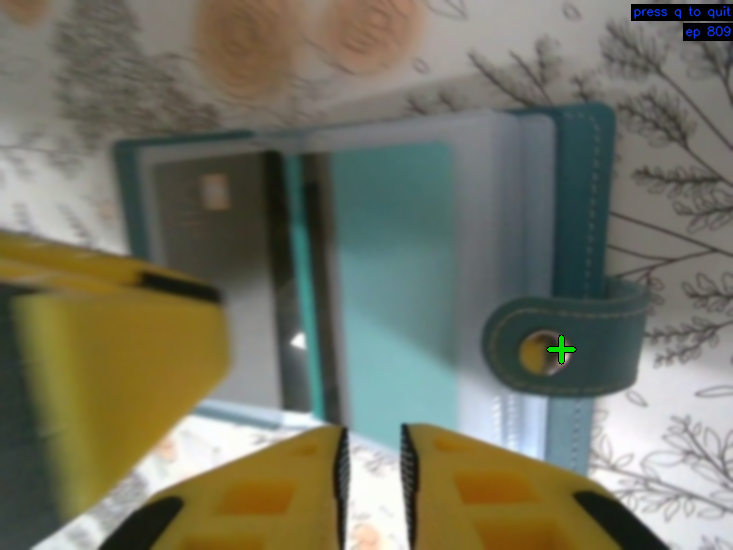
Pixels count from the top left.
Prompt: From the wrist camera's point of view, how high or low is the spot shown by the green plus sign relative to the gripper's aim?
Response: up 20 mm

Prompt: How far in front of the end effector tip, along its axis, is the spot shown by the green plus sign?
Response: 5 mm

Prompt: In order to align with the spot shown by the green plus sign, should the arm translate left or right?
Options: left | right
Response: right

